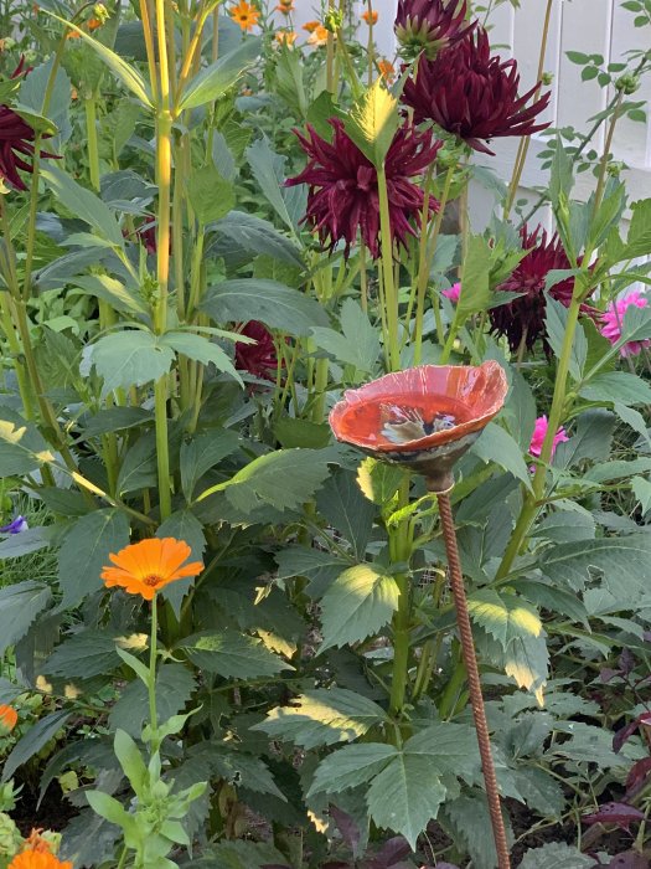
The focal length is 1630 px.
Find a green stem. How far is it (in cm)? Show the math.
Location: (387, 271)
Edges: (382, 164), (397, 370)
Size in the image = sqrt((397 - 382)^2 + (370 - 164)^2) = 207 px
Physical size ≈ 19.3 cm
Distance = focal length * physical size / size in the image = 1630 * 19.3 / 207 = 152.0 cm
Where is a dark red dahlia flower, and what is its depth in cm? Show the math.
Location: (358, 185)
Edges: (288, 185), (434, 158)
Size in the image = sqrt((434 - 288)^2 + (185 - 158)^2) = 148 px
Physical size ≈ 13.8 cm
Distance = focal length * physical size / size in the image = 1630 * 13.8 / 148 = 152.0 cm
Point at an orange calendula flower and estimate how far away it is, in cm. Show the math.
Location: (150, 566)
Edges: (102, 577), (200, 561)
Size in the image = sqrt((200 - 102)^2 + (577 - 561)^2) = 99 px
Physical size ≈ 8.0 cm
Distance = focal length * physical size / size in the image = 1630 * 8.0 / 99 = 131.7 cm
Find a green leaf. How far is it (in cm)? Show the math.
Location: (323, 718)
Edges: (252, 728), (383, 710)
Size in the image = sqrt((383 - 252)^2 + (728 - 710)^2) = 132 px
Physical size ≈ 12.8 cm
Distance = focal length * physical size / size in the image = 1630 * 12.8 / 132 = 158.1 cm
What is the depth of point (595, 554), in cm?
156.1
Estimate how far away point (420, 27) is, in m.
1.522
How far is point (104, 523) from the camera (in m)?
1.574
